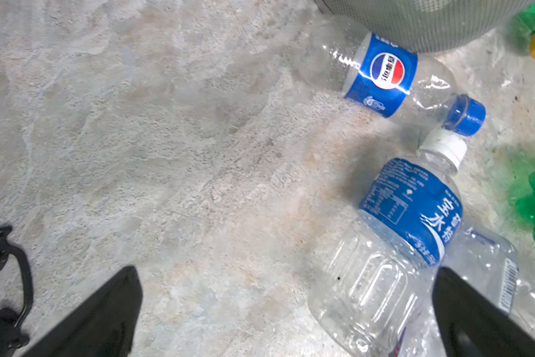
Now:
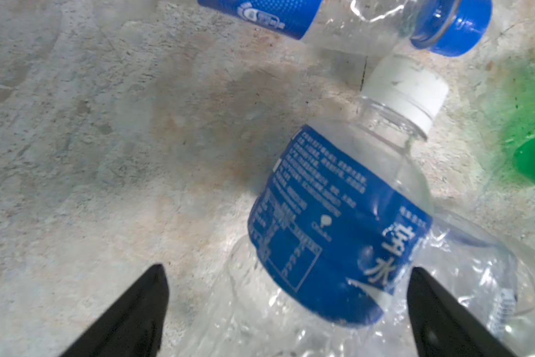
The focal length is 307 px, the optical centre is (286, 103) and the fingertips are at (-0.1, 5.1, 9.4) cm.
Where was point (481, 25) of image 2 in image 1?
[480, 120]
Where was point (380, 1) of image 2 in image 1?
[430, 100]
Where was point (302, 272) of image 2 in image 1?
[398, 215]
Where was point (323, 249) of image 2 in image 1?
[409, 205]
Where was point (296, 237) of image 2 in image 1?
[394, 200]
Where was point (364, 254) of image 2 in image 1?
[429, 209]
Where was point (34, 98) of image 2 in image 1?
[248, 134]
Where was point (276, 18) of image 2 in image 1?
[381, 104]
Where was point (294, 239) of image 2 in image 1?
[393, 201]
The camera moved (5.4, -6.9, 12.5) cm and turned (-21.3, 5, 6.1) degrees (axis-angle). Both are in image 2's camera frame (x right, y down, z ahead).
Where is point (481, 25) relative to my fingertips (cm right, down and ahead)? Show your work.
Match in image 1: (480, 120)
Lens distortion: small, but non-square pixels can throw off triangulation
Estimated depth ~ 12.4 cm
Right of the camera ~ 7.9 cm
Down from the camera ~ -2.9 cm
From the fingertips = (right, down, depth) - fingertips = (7.9, -2.9, 12.4) - (-0.1, 5.1, 9.4) = (8.0, -8.0, 3.0) cm
Between the fingers? no
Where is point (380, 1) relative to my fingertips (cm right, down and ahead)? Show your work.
Match in image 1: (430, 100)
Lens distortion: small, but non-square pixels can throw off triangulation
Estimated depth ~ 10.4 cm
Right of the camera ~ 3.2 cm
Down from the camera ~ -3.2 cm
From the fingertips = (right, down, depth) - fingertips = (3.2, -3.2, 10.4) - (-0.1, 5.1, 9.4) = (3.3, -8.3, 1.0) cm
Between the fingers? no
